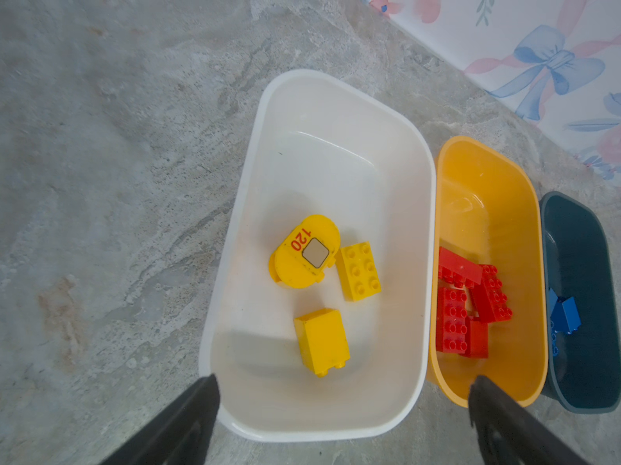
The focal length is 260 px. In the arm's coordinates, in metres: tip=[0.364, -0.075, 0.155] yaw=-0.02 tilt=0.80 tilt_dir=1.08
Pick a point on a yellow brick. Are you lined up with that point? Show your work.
Yellow brick: at (322, 338)
Going straight down, the gripper lands at: (268, 343)
Gap right in the image ≈ 0.036 m
Gap up in the image ≈ 0.005 m
Image right, in the arm's axes = (cos(yaw), sin(yaw)) = (cos(-0.02), sin(-0.02)) = (1.000, -0.020)
Image up, in the arm's axes = (-sin(yaw), cos(yaw)) = (0.020, 1.000)
Move = gap right × image right + gap up × image up = 0.036 × (1.000, -0.020) + 0.005 × (0.020, 1.000) = (0.036, 0.004) m
Goal = tip + move = (0.364, -0.075) + (0.036, 0.004) = (0.400, -0.071) m
Length of the move = √(0.036² + 0.004²) = 0.036 m
Lined up (within 0.02 m)? 0.036 ≥ 0.02, so no
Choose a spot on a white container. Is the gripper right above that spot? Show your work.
White container: at (340, 160)
Going straight down, the gripper lands at: (268, 343)
Gap right in the image ≈ 0.062 m
Gap up in the image ≈ 0.166 m
Image right, in the arm's axes = (cos(yaw), sin(yaw)) = (cos(-0.02), sin(-0.02)) = (1.000, -0.020)
Image up, in the arm's axes = (-sin(yaw), cos(yaw)) = (0.020, 1.000)
Move = gap right × image right + gap up × image up = 0.062 × (1.000, -0.020) + 0.166 × (0.020, 1.000) = (0.065, 0.165) m
Goal = tip + move = (0.364, -0.075) + (0.065, 0.165) = (0.429, 0.090) m
Length of the move = √(0.065² + 0.165²) = 0.177 m
Lined up (within 0.02 m)? 0.177 ≥ 0.02, so no
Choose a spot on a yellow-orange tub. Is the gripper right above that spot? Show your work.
Yellow-orange tub: at (486, 200)
Going straight down, the gripper lands at: (268, 343)
Gap right in the image ≈ 0.277 m
Gap up in the image ≈ 0.158 m
Image right, in the arm's axes = (cos(yaw), sin(yaw)) = (cos(-0.02), sin(-0.02)) = (1.000, -0.020)
Image up, in the arm's axes = (-sin(yaw), cos(yaw)) = (0.020, 1.000)
Move = gap right × image right + gap up × image up = 0.277 × (1.000, -0.020) + 0.158 × (0.020, 1.000) = (0.280, 0.152) m
Goal = tip + move = (0.364, -0.075) + (0.280, 0.152) = (0.644, 0.077) m
Length of the move = √(0.280² + 0.152²) = 0.319 m
Lined up (within 0.02 m)? 0.319 ≥ 0.02, so no
